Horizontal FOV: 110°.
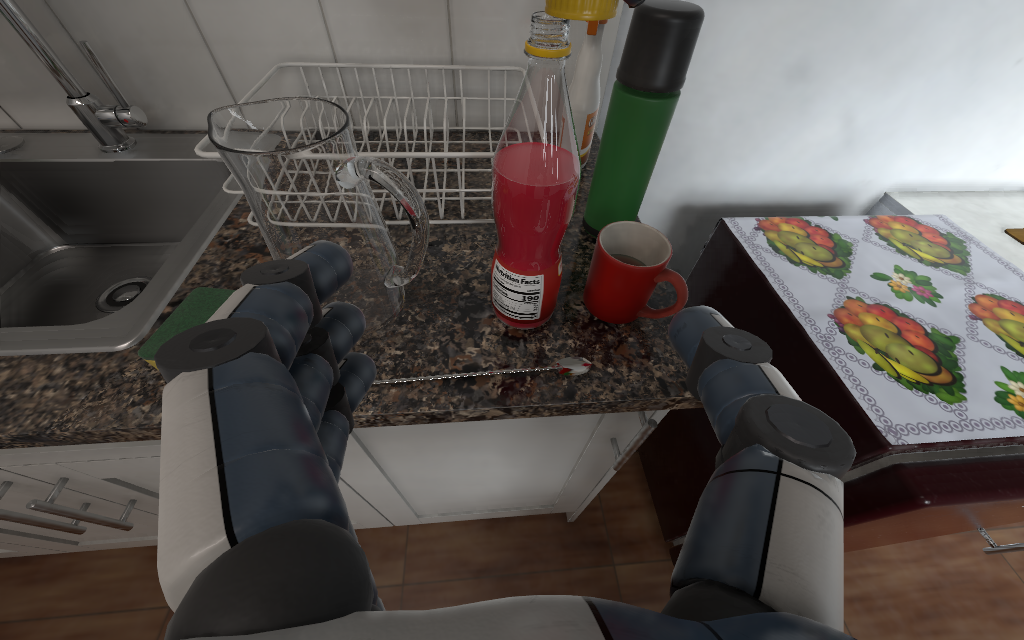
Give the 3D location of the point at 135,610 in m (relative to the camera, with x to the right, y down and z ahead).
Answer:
(-0.983, 0.759, 0.944)

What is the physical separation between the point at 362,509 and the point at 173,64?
0.909 metres

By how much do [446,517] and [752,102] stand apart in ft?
3.872

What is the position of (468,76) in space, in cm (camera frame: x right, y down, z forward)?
(-8.1, -45.2, 67.1)

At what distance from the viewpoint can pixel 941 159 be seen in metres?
0.893

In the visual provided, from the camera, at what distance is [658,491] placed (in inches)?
42.61

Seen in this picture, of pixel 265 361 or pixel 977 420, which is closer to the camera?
pixel 265 361

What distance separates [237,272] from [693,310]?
54.4 cm

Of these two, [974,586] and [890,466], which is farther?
[974,586]

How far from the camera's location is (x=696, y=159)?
841 millimetres

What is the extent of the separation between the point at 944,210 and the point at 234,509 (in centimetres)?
144.7

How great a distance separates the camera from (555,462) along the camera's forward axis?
67.0cm

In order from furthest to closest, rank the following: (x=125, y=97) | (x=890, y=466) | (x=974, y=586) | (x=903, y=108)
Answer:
(x=974, y=586) → (x=903, y=108) → (x=125, y=97) → (x=890, y=466)

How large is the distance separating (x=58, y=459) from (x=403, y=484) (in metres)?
0.465

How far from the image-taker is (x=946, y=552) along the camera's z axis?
1101mm

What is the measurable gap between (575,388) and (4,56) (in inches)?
41.68

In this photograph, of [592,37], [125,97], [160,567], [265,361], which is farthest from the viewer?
[125,97]

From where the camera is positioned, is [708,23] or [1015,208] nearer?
[708,23]

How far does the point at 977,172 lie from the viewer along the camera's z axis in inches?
36.65

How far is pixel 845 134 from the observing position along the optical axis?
0.823 meters

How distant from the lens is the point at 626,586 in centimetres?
101.7

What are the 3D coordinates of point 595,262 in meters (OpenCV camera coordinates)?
(0.092, -0.063, 0.399)

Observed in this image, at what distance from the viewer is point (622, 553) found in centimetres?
106.7
